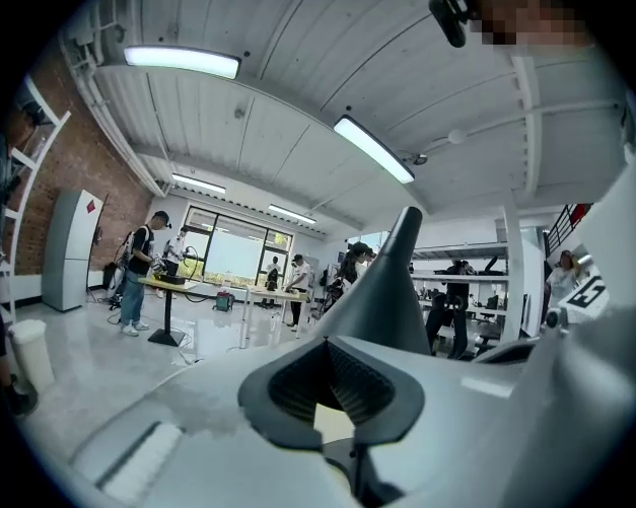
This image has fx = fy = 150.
range to the spot at pixel (x=194, y=172) (feet): 8
the spot at pixel (x=188, y=324) z distance from camera (feet): 6
the spot at pixel (x=248, y=123) observed depth (feet): 5
the spot at pixel (x=316, y=144) / the spot at pixel (x=284, y=159) distance (feet): 2
